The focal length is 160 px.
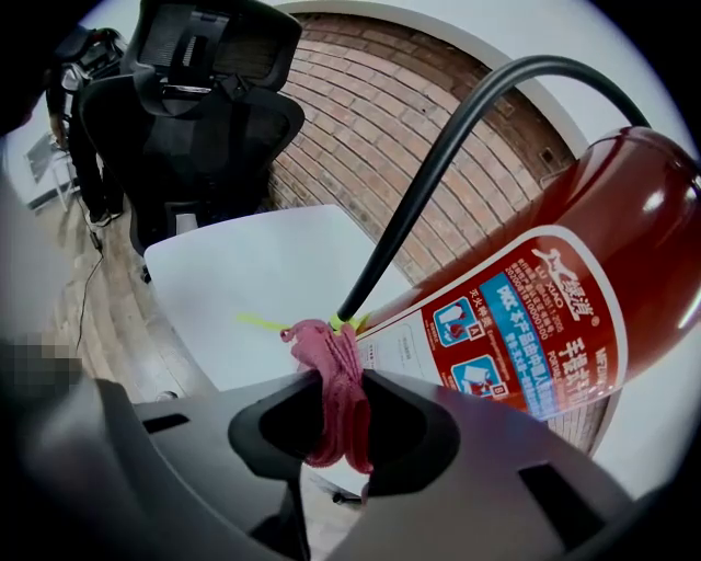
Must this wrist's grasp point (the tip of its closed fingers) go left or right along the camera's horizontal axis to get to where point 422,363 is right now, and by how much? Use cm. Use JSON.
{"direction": "right", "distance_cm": 4.7}

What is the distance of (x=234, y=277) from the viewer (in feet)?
0.838

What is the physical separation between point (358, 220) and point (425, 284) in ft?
1.837

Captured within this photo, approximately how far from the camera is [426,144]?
37.3 cm

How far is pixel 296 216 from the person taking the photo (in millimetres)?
431

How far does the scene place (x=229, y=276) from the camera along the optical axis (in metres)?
0.250

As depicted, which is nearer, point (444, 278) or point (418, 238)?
point (444, 278)

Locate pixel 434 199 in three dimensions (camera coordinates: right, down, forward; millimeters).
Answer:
(275, -283, 443)

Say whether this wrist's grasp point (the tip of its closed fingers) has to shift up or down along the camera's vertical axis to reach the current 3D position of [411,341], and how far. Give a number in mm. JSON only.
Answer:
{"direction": "up", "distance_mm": 24}

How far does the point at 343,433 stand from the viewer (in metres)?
0.080

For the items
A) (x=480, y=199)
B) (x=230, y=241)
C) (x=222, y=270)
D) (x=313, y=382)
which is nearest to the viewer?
(x=313, y=382)

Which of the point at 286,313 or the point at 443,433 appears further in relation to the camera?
the point at 286,313

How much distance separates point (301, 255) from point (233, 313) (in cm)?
19.6

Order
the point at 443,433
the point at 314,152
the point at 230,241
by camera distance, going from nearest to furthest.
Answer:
the point at 443,433
the point at 230,241
the point at 314,152

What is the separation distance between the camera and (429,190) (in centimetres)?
7.5

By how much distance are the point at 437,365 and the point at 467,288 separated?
4.0 centimetres

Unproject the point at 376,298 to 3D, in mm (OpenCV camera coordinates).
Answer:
(81, 21, 444)

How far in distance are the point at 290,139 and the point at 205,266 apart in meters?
0.383

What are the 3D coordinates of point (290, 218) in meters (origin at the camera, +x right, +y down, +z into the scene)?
(-0.150, -0.195, 0.414)

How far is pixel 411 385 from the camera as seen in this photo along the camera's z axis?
0.074m

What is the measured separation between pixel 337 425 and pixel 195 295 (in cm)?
26.8

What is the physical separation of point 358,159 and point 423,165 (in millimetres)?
577

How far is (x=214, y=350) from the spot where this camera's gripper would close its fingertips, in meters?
0.199

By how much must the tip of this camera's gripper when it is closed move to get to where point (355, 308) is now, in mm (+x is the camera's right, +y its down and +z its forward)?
(15, -38, 32)

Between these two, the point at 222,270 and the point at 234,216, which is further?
the point at 234,216

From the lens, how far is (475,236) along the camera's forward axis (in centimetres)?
42.4

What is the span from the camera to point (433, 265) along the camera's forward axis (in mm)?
537
